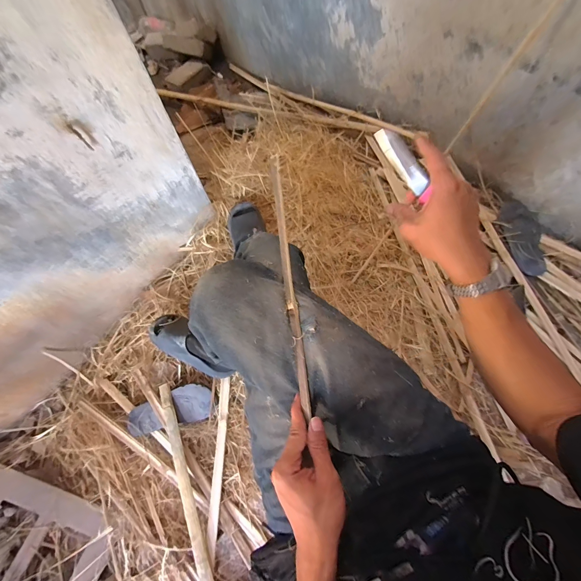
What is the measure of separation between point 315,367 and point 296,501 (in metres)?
0.138

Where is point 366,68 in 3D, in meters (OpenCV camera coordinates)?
(0.257, -0.751, 1.012)

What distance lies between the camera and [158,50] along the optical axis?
4.799 ft

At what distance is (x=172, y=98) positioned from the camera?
1299 millimetres

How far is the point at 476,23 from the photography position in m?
0.739

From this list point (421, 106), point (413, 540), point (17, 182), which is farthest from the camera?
point (421, 106)

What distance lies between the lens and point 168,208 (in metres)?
0.838

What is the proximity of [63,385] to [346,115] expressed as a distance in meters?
1.311

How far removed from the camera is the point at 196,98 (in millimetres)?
1316

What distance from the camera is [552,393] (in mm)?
349

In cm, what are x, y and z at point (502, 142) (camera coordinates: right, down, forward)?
(63.2, -44.2, 89.1)

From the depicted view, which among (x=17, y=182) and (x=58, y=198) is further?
(x=58, y=198)

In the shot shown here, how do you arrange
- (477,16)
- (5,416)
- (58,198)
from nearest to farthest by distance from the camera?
(58,198)
(477,16)
(5,416)

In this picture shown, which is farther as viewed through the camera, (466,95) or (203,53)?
(203,53)

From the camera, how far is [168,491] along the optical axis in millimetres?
801

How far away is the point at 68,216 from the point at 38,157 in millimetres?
132

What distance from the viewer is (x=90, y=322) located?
0.886 m

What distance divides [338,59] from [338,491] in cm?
126.5

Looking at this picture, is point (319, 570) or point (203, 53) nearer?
point (319, 570)

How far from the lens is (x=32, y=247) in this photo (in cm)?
62.3

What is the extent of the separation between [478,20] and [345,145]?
451 mm

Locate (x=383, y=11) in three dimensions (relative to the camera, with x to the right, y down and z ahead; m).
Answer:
(0.268, -0.805, 0.864)

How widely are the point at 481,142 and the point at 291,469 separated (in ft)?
3.513
